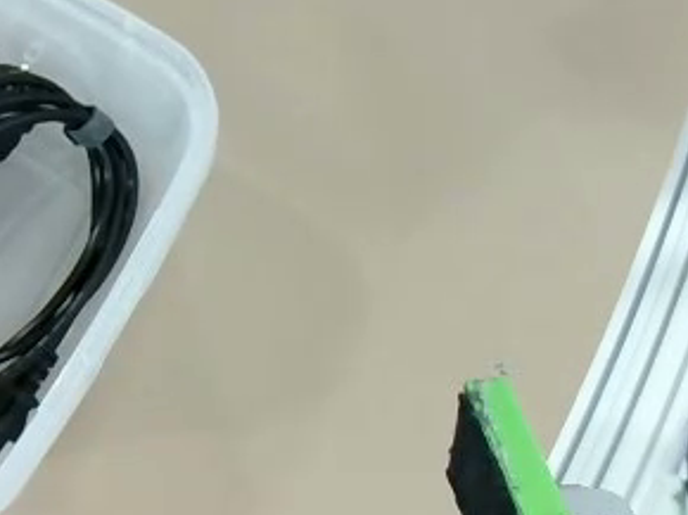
Find the difference in distance from the camera, the spot at pixel (610,454) versus the spot at pixel (501,60).
a: 3 centimetres b: 13 centimetres c: 1 centimetre d: 6 centimetres
=> b
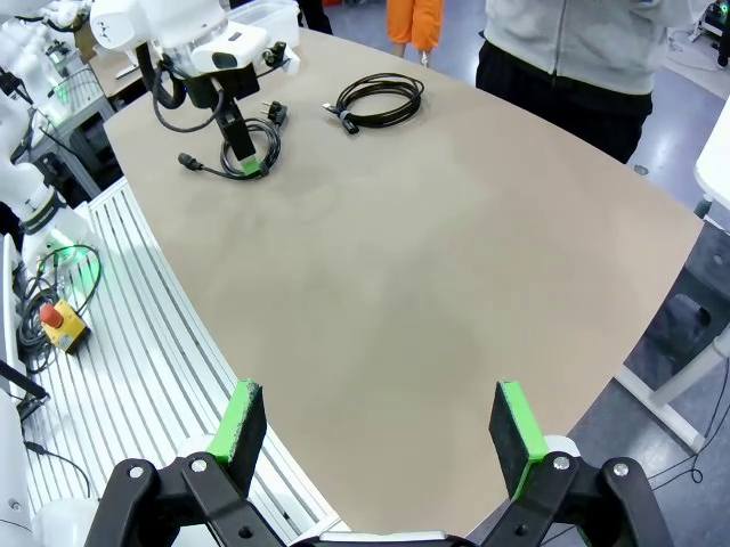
Find the difference in distance from the camera, the spot at pixel (695,318) versus the spot at pixel (535,367).
a: 345 centimetres b: 162 centimetres c: 737 centimetres d: 76 centimetres
=> d
